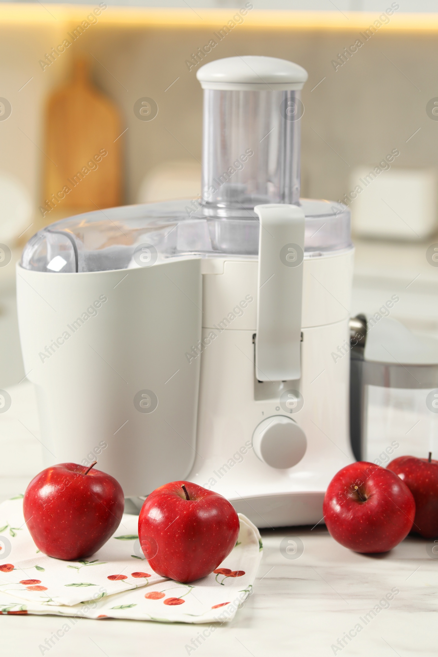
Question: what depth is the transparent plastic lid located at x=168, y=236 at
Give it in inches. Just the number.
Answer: 37.6

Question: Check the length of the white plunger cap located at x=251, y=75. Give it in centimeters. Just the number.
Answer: 9.1

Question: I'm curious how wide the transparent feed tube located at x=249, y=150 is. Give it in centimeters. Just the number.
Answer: 8.3

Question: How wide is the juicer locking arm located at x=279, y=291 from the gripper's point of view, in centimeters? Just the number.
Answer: 3.5

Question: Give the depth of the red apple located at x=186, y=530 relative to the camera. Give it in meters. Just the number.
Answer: 0.835

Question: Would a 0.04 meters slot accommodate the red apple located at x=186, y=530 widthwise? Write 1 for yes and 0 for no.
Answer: 0

